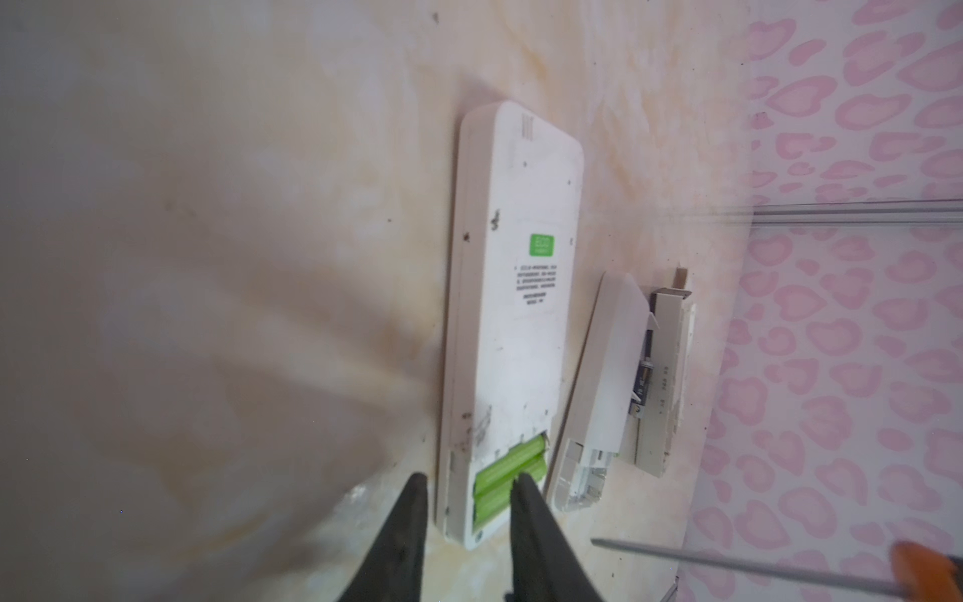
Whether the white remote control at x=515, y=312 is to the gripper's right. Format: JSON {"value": true}
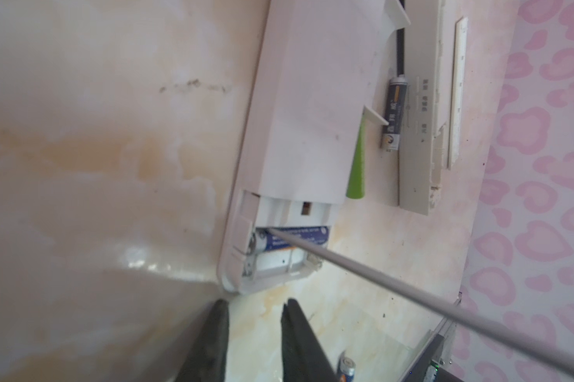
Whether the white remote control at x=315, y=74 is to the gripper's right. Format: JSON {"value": true}
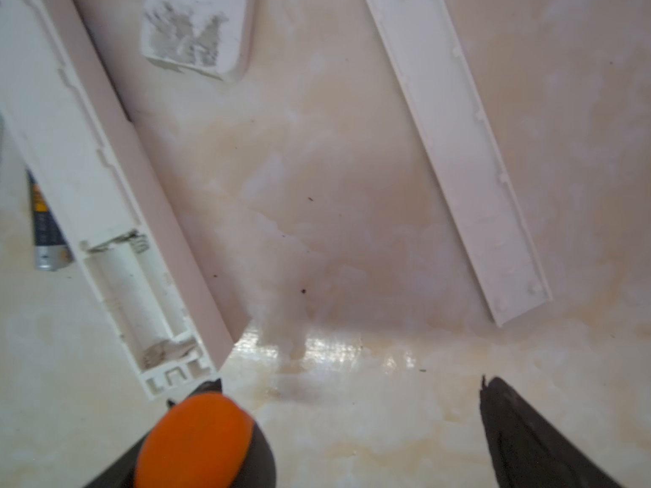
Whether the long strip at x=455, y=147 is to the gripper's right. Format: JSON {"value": true}
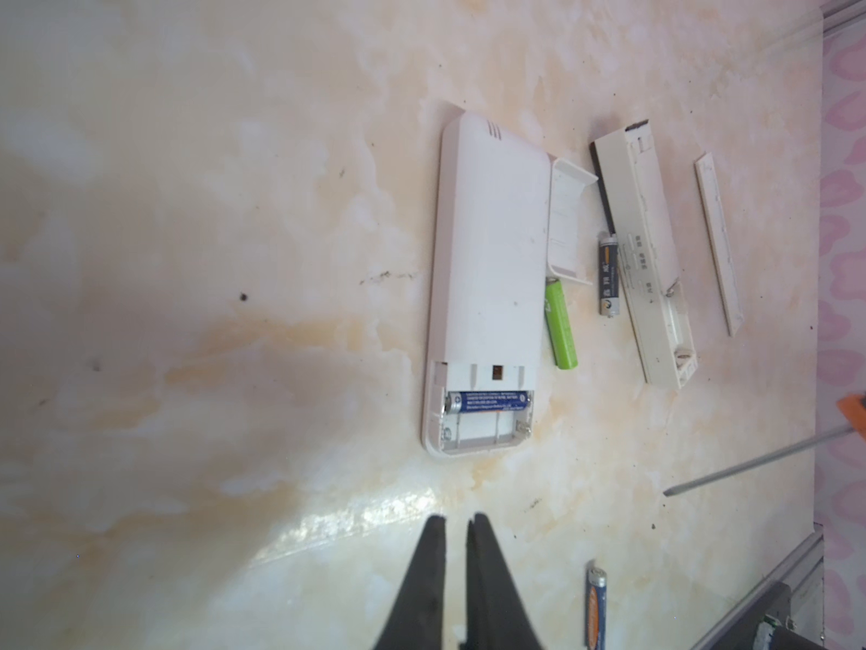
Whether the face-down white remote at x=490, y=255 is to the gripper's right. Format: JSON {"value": true}
